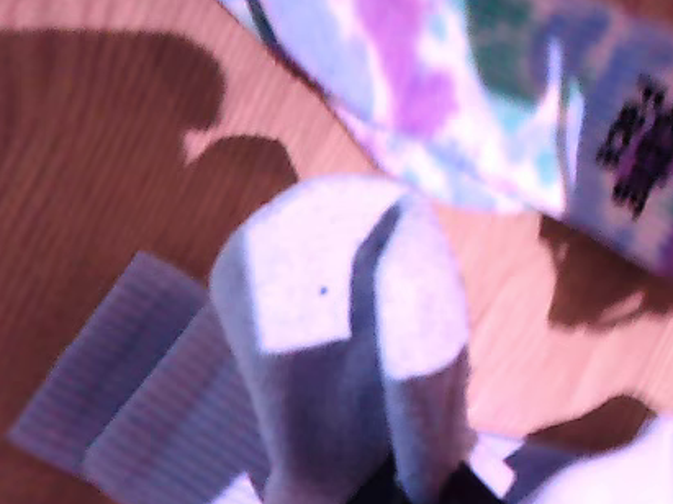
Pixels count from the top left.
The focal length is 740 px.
Of the surface at (591, 449) and the surface at (356, 247), the camera is farther from the surface at (591, 449).
By my estimate, the surface at (277, 136) is 26.6cm from the camera.
From the viewpoint of this photo, the surface at (297, 2) is 23.5cm away.
